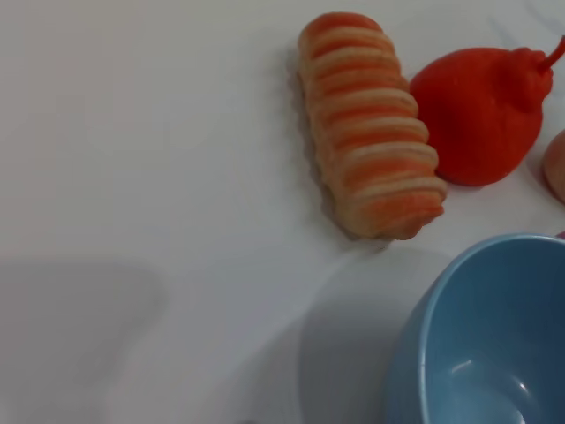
What is the distance between the camera and the spot at (x=121, y=310)? approximately 22.5 cm
The spot at (x=525, y=310) — depth? approximately 23.2 cm
Range to the spot at (x=492, y=192)? approximately 33.7 cm
Report the depth value at the spot at (x=45, y=66). approximately 27.4 cm
Please determine whether the spot at (x=188, y=166) is closer to the camera than the spot at (x=504, y=322). Reply YES or NO. NO
Under 15 cm from the camera, the spot at (x=491, y=193)? Reply YES or NO. NO
If I drew a straight line from the spot at (x=121, y=310) to the spot at (x=492, y=192), how long would it be? approximately 23.4 cm
